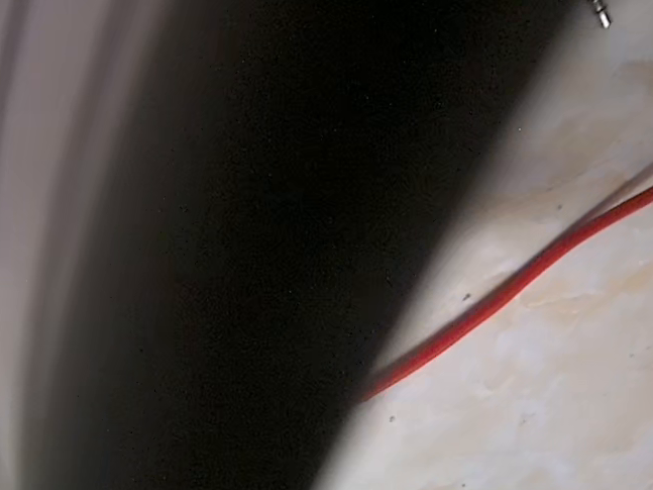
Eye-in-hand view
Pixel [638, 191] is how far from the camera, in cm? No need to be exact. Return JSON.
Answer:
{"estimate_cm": 18}
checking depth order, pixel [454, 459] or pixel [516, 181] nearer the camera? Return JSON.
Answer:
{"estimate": "pixel [516, 181]"}
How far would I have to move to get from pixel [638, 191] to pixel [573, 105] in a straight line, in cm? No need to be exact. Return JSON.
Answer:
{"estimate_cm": 4}
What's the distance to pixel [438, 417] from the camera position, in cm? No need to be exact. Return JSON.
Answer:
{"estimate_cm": 20}
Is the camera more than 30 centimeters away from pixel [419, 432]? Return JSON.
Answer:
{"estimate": false}
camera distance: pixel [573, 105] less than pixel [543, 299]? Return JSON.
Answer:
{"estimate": true}
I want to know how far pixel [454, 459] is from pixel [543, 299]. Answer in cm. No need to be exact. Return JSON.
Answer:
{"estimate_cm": 5}
